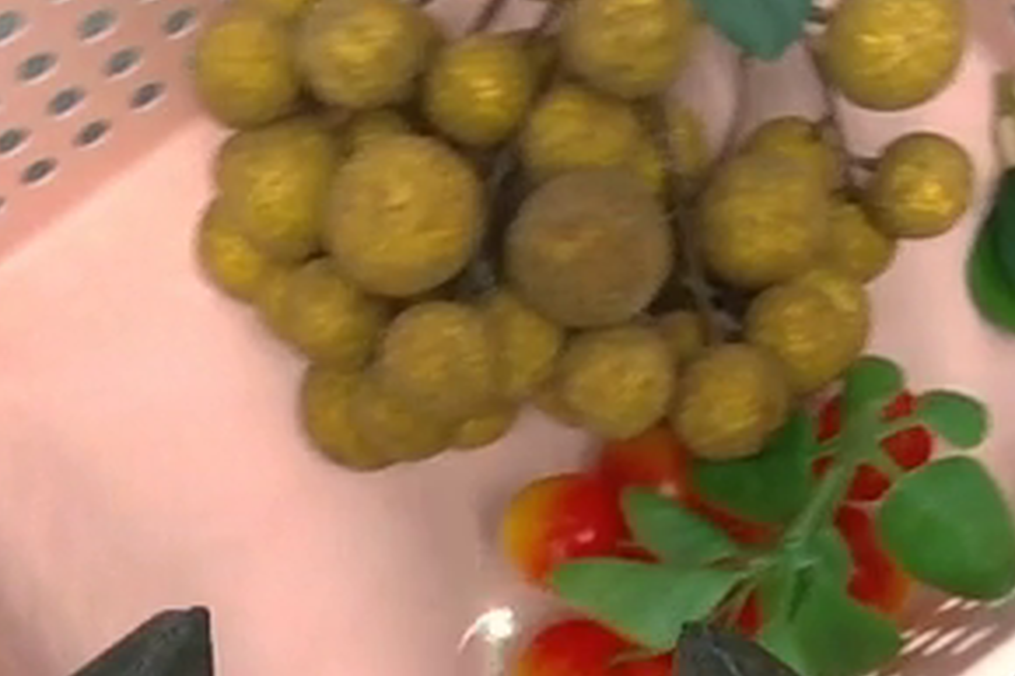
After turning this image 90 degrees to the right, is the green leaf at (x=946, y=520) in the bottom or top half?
bottom

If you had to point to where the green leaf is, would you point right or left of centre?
right

